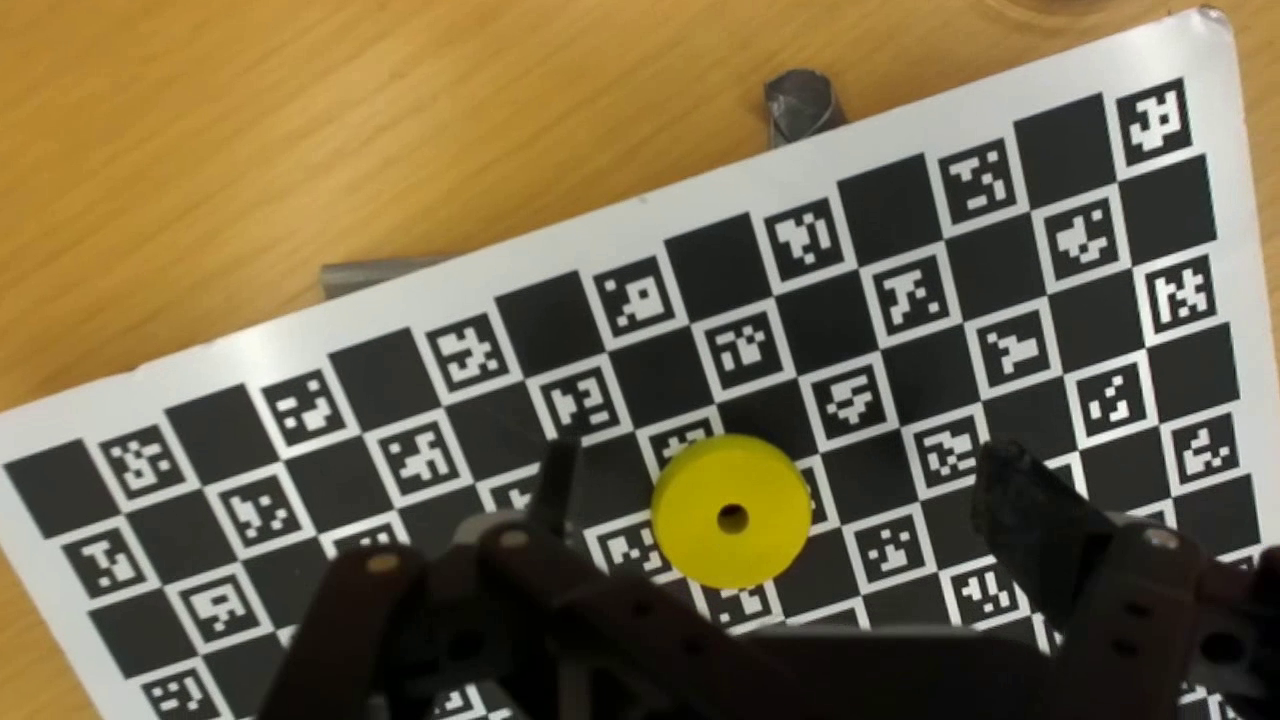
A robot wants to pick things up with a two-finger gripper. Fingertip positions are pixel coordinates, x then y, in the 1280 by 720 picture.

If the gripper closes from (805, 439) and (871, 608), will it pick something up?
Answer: No

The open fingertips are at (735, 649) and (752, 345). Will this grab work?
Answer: Yes

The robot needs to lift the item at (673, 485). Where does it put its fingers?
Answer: [[612, 550], [844, 459]]

